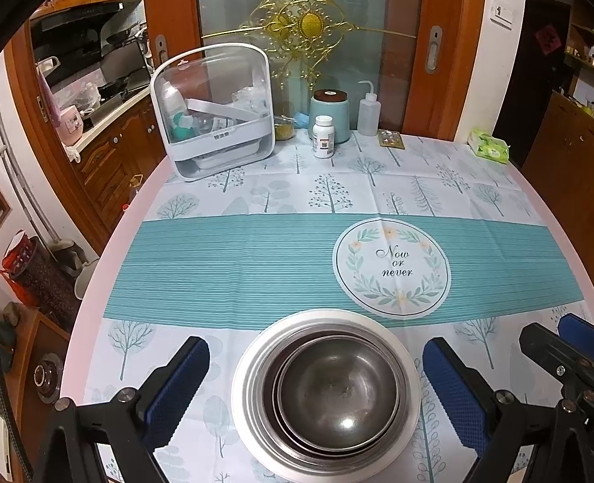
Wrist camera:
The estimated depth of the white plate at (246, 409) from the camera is ten inches.
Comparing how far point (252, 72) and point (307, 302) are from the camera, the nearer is point (307, 302).
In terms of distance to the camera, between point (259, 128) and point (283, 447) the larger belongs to point (259, 128).
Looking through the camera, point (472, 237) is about eighteen inches away.
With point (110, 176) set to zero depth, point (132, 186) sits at eight inches.
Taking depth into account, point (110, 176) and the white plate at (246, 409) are sixty-one inches apart.
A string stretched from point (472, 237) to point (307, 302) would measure fourteen inches.
